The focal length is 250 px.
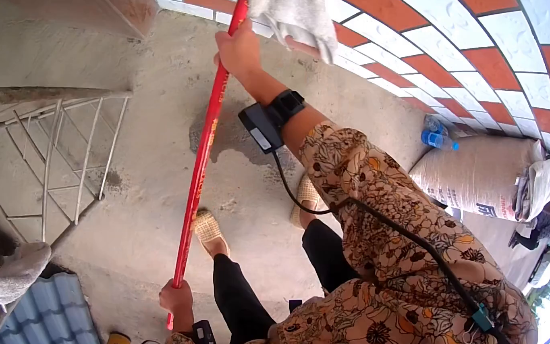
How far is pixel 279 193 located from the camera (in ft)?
3.206

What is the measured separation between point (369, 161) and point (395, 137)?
951 millimetres

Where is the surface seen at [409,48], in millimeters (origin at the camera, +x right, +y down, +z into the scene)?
(354, -297, 502)

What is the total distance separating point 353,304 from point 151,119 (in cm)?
81.4

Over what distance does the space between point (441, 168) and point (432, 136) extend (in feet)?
0.549

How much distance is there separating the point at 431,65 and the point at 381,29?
0.214 metres

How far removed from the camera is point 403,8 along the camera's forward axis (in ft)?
1.116

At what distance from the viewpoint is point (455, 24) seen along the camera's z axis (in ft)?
0.992

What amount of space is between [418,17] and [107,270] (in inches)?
58.19

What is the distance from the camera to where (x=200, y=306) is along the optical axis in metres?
1.131

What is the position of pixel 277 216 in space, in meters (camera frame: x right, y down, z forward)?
(0.013, 0.184, 1.008)

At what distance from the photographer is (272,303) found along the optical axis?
1.205m

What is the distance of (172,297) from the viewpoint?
0.470 meters

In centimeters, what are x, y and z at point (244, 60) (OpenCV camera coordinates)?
(-4.3, -16.4, 33.6)

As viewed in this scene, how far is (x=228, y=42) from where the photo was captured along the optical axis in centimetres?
32.8

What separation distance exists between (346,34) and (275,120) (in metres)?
0.421

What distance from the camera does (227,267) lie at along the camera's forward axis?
74.2 centimetres

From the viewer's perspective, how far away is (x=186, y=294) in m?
0.481
